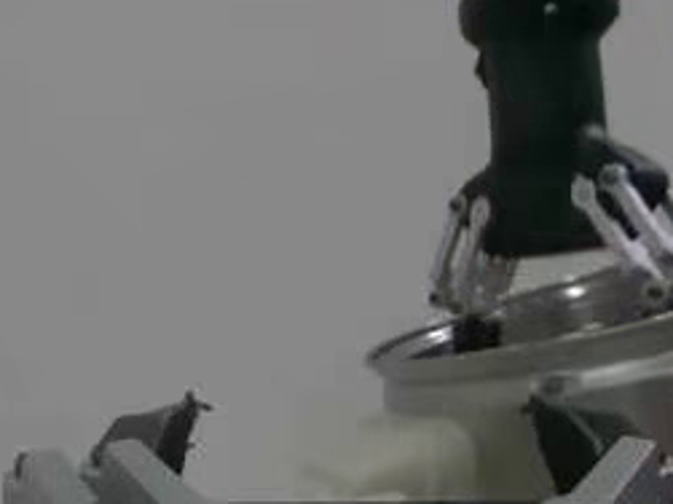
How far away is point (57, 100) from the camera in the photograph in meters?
0.597

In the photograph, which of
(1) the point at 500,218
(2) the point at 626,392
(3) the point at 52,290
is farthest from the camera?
(3) the point at 52,290

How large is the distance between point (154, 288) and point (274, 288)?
0.086 metres

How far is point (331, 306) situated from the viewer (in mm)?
652

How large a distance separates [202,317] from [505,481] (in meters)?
0.356

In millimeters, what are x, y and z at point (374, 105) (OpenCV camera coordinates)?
(28, -113, 680)

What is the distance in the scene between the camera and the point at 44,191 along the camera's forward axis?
58.9 cm

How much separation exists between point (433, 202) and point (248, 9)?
0.202 m

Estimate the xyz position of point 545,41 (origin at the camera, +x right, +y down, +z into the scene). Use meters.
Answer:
(0.082, -0.083, 0.347)

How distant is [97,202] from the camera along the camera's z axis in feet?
1.968

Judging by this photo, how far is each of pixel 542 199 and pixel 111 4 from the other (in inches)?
15.49

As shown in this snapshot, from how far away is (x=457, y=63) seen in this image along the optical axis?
0.704m

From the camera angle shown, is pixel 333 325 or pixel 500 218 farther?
pixel 333 325

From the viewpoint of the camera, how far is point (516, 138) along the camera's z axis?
13.78 inches

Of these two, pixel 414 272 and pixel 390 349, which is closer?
pixel 390 349

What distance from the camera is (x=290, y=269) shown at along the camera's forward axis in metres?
0.644

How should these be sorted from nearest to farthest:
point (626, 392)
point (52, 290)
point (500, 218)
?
point (626, 392), point (500, 218), point (52, 290)

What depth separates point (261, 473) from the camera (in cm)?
62.0

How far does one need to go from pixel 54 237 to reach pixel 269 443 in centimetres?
20.5

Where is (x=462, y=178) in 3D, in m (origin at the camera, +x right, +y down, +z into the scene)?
(0.099, -0.058, 0.700)

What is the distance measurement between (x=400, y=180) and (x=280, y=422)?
0.203 m

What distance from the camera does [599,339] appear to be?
0.268 meters

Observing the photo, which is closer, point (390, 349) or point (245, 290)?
point (390, 349)
